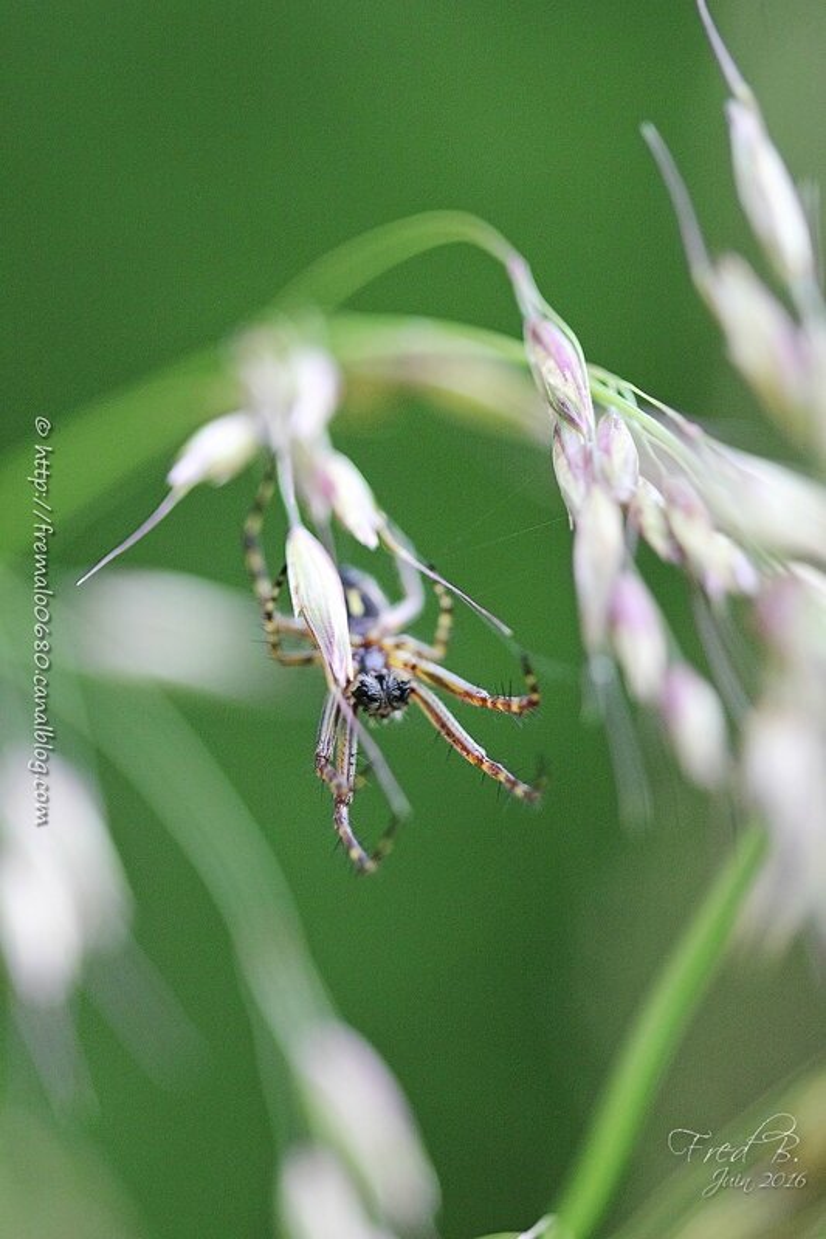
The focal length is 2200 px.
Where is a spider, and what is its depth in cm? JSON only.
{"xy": [380, 677], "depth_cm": 10.8}
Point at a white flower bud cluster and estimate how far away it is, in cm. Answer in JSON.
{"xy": [609, 556], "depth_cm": 8.7}
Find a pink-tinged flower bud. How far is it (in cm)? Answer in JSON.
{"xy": [769, 195], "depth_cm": 9.5}
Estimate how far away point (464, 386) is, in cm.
11.3
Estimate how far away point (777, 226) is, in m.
0.094
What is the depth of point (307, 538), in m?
0.098
